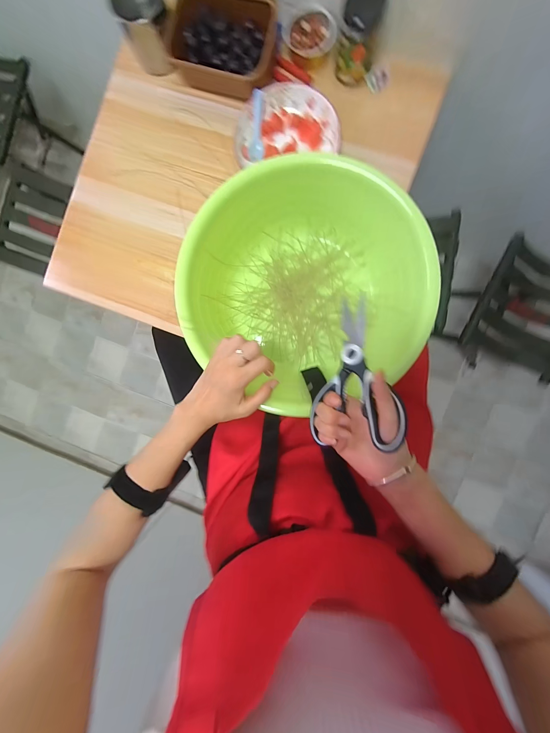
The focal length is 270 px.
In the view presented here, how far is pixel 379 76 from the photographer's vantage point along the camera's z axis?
0.46 m

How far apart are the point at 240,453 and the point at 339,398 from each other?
0.770ft

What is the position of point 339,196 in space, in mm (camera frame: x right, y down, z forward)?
(100, -262, 417)

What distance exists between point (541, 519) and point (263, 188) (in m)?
1.30

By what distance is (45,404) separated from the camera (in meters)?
1.11

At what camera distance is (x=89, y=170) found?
514 mm

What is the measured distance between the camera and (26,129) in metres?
1.04

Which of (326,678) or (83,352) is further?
(83,352)

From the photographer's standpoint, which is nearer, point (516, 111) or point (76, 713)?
point (76, 713)

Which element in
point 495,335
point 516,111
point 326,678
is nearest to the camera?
point 326,678

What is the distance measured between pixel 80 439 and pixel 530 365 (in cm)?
158.2

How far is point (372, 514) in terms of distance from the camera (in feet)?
1.15

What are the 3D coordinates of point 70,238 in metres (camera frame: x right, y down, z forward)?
(-0.389, -0.243, 0.517)

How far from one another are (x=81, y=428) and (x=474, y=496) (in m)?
1.56

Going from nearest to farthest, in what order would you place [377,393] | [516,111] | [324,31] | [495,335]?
[377,393]
[324,31]
[495,335]
[516,111]

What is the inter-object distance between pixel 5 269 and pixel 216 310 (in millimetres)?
1206

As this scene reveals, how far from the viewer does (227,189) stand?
376mm

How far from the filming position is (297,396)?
1.616ft

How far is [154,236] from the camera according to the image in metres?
0.51

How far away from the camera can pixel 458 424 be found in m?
0.96

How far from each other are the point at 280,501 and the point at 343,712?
199 mm

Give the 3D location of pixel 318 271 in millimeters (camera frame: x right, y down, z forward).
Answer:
(75, -166, 472)

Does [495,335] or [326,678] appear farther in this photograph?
[495,335]
